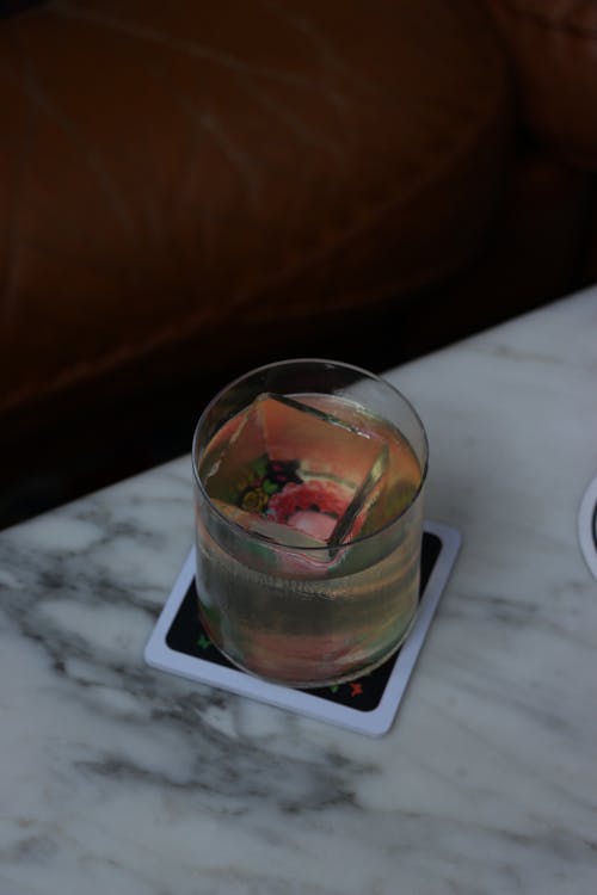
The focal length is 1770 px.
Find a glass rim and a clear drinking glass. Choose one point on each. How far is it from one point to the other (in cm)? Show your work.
Glass rim: pixel (277, 543), depth ≈ 58.7 cm
Clear drinking glass: pixel (309, 522), depth ≈ 64.3 cm
Offset across the image ≈ 1.2 cm
Depth offset = 64.3 - 58.7 = 5.6 cm
Total distance = sqrt(offset across the image^2 + depth offset^2) = sqrt(1.2^2 + 5.6^2) = 5.7 cm
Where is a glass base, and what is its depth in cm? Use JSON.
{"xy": [319, 681], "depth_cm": 65.1}
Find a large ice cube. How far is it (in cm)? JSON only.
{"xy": [294, 473], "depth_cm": 65.4}
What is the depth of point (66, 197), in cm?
82.2
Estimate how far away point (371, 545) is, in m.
0.595
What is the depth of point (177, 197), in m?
0.838
